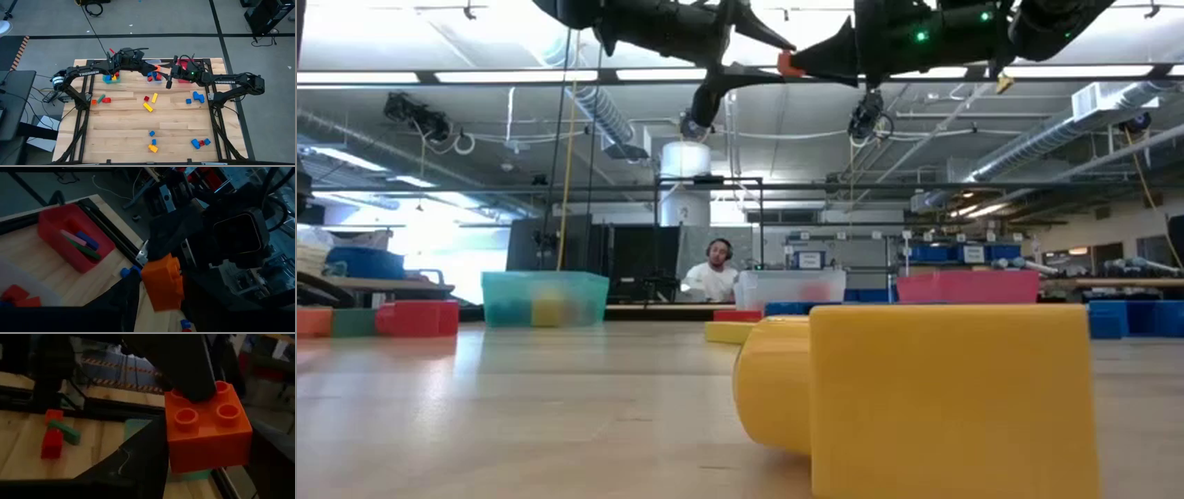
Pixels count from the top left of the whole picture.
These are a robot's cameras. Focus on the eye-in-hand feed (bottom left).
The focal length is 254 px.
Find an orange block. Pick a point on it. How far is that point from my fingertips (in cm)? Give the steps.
Where the fingertips would meet: pixel (210, 426), depth: about 10.9 cm
Orange block: pixel (208, 433), depth: about 9.1 cm
Forward = object depth - fingertip depth = 9.1 - 10.9 = -1.8 cm
Right of the fingertips: about -0.3 cm
Down from the fingertips: about -0.1 cm
Straight-line distance = sqrt(forward^2 + right^2 + down^2) = sqrt((-1.8)^2 + (-0.3)^2 + (-0.1)^2) = 1.8 cm
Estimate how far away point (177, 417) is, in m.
0.095
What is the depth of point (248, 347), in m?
3.349
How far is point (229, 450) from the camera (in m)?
0.094
